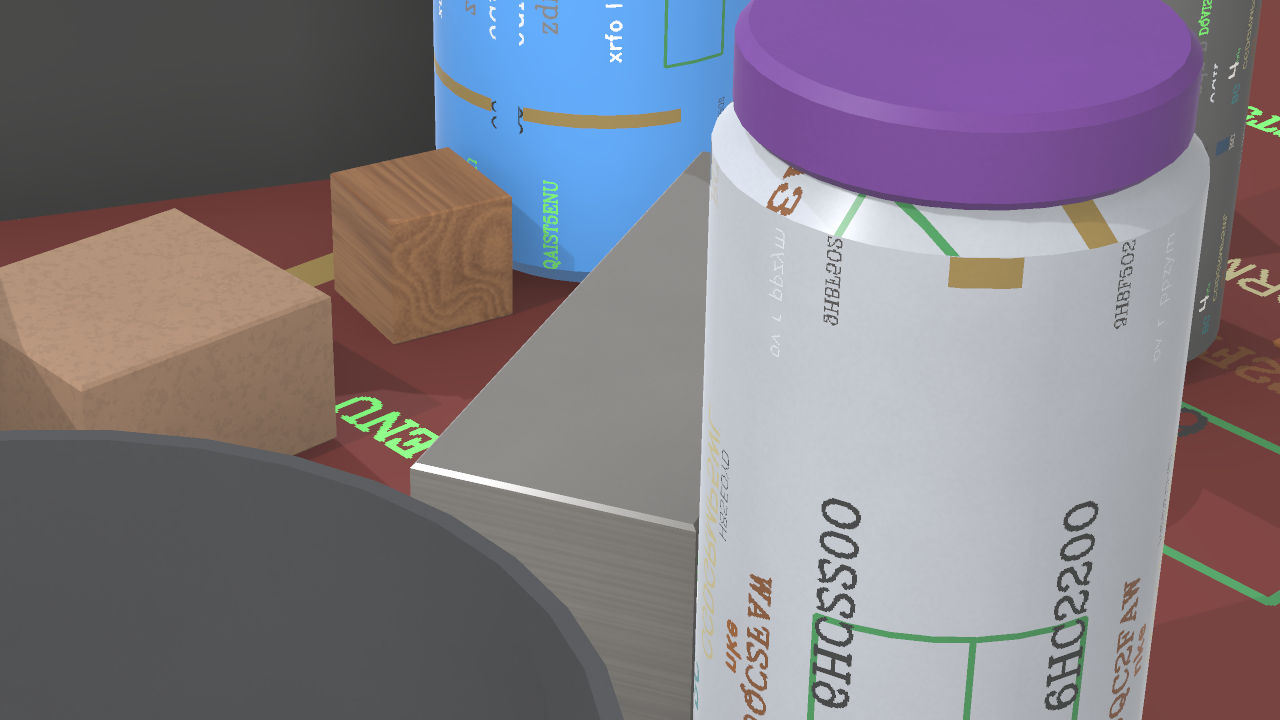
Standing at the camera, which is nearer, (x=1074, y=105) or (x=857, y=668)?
(x=1074, y=105)

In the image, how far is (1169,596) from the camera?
1.852ft

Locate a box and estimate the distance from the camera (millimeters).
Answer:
(166, 340), 577 millimeters

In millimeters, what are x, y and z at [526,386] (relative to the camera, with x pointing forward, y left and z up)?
(524, 21, -5)

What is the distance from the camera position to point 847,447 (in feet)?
1.37

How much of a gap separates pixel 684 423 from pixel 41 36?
0.824ft

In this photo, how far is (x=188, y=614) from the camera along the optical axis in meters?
0.44

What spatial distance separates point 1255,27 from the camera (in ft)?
2.00

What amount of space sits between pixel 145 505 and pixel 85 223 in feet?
0.95

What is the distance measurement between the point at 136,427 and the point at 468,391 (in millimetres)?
89

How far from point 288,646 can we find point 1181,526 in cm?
22.8

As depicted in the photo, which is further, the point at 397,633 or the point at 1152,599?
the point at 1152,599

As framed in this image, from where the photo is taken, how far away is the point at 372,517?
41.4cm

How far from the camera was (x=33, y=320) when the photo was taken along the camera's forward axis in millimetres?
584

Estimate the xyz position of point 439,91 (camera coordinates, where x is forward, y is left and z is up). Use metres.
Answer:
(0.683, 0.049, 0.066)

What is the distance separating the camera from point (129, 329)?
0.58m

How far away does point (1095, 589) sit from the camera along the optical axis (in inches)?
17.06

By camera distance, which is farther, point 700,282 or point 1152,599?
point 700,282
